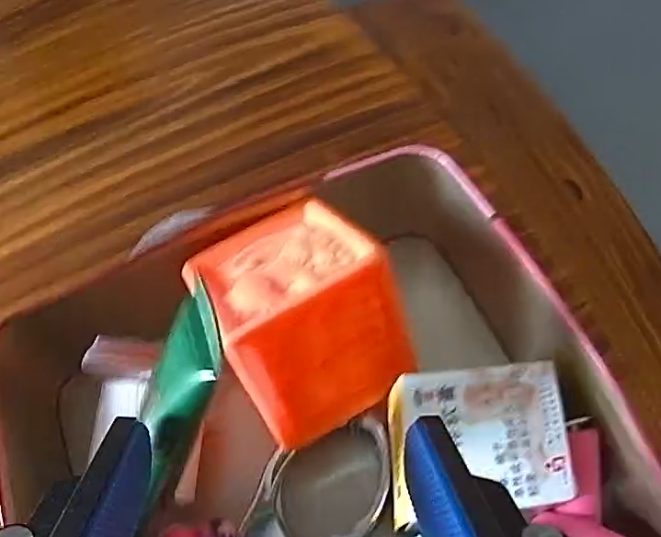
<question>Please report the distance between the lens and the spot at pixel (38, 320). Reply in plain English.</question>
<answer>The spot at pixel (38, 320) sits 17.9 centimeters from the camera.</answer>
<question>I'm trying to figure out if the spot at pixel (106, 18) or the spot at pixel (428, 421) is closer to the camera. Which? Reply in plain English.</question>
<answer>Measured from the camera, the closer of the spot at pixel (106, 18) and the spot at pixel (428, 421) is the spot at pixel (428, 421).</answer>
<question>Can you tell me whether the spot at pixel (337, 427) or the spot at pixel (567, 24) is closer to the camera? Reply in plain English.</question>
<answer>In this photo, of the spot at pixel (337, 427) and the spot at pixel (567, 24), the one closer to the camera is the spot at pixel (337, 427).</answer>
<question>Estimate the camera's range to the spot at pixel (395, 58). Reply in plain English.</question>
<answer>Measured from the camera, the spot at pixel (395, 58) is 77.7 centimeters away.</answer>
